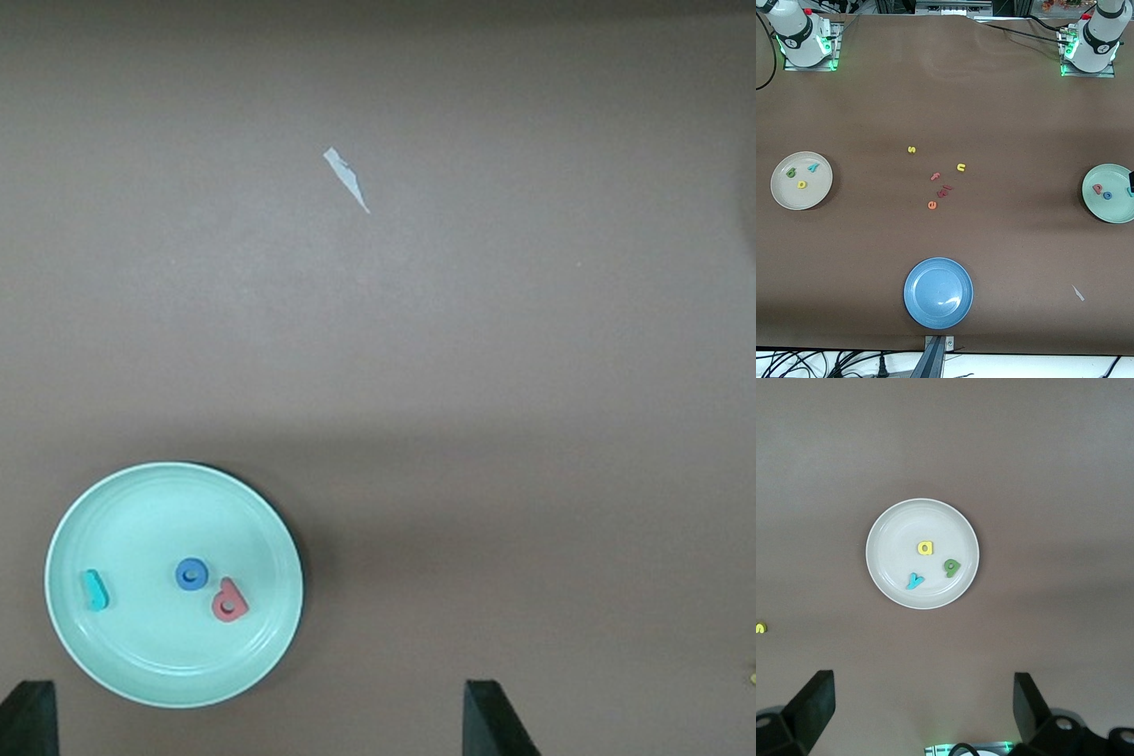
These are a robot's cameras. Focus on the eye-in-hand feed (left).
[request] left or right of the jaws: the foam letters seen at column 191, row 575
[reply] left
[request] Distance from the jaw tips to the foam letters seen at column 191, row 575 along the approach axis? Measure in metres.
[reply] Roughly 0.377 m ahead of the tips.
